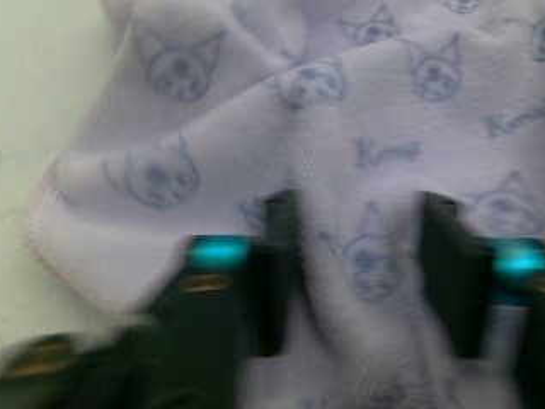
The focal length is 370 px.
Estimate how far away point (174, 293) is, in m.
0.064
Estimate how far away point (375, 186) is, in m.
0.102
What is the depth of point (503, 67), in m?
0.125
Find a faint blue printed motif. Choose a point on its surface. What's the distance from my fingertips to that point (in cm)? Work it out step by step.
Where the fingertips would meet: at (353, 228), depth ≈ 11.4 cm
Faint blue printed motif: at (179, 63), depth ≈ 11.3 cm
Ahead = object depth - fingertip depth = 11.3 - 11.4 = -0.1 cm
Right of the fingertips ≈ -5.3 cm
Down from the fingertips ≈ -5.1 cm
Straight-line distance = √(ahead² + right² + down²) = √((-0.1)² + (-5.3)² + (-5.1)²) = 7.4 cm
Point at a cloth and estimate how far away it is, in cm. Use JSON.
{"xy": [498, 104], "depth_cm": 12.0}
